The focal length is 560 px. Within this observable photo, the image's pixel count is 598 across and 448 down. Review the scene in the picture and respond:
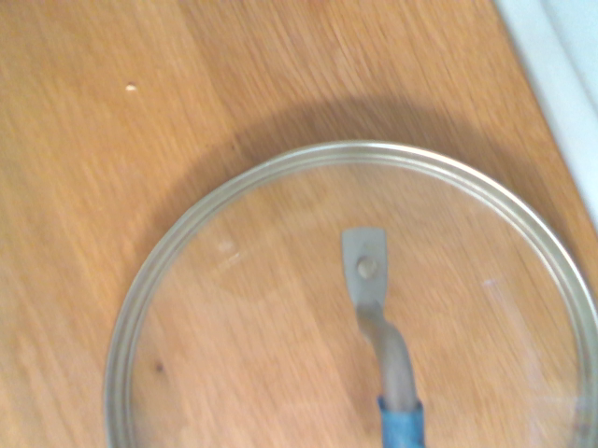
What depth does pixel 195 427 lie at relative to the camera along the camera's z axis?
0.19 m

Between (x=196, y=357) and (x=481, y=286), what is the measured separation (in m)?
0.10

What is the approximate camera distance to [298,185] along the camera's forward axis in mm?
194

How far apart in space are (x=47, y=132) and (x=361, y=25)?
0.11 meters

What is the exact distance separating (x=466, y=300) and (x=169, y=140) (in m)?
0.12

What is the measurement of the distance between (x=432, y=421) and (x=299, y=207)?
0.285 ft

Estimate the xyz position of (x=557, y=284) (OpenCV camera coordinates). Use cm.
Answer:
(9.0, 2.3, 19.9)

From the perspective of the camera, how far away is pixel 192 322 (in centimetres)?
19.1

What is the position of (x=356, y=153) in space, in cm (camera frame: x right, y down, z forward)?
(1.9, -2.2, 19.3)

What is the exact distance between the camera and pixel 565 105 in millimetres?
203

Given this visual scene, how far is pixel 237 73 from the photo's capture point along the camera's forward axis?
0.19 m

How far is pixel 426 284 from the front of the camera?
0.20m

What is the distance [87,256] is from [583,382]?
17.5 cm

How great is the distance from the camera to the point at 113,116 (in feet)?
0.62

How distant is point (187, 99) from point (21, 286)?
8.1 centimetres

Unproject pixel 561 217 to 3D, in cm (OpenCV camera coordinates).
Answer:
(9.1, -0.1, 20.0)

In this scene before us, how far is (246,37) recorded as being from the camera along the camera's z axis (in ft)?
0.64

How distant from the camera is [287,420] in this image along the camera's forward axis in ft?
0.63
